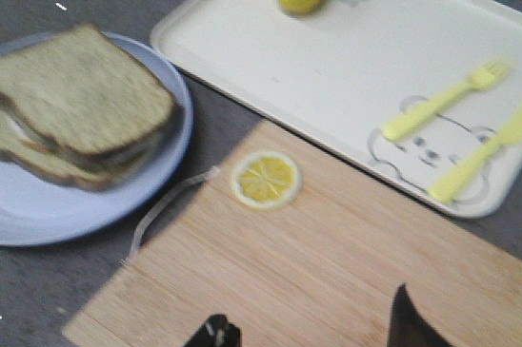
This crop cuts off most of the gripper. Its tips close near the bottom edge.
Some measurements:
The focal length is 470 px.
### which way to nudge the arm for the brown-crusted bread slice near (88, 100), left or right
left

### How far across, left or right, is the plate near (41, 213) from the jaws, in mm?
About 218 mm left.

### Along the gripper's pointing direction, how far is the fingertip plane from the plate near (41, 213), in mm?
That'd be 264 mm.

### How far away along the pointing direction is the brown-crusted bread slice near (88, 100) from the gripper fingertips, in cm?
Roughly 28.7 cm.

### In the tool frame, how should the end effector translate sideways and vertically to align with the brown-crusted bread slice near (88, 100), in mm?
Move the gripper 176 mm left and 26 mm up.

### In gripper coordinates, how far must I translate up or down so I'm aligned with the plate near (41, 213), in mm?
The TCP, moving up or down in the tool frame to center on the plate near (41, 213), needs to go 62 mm down.

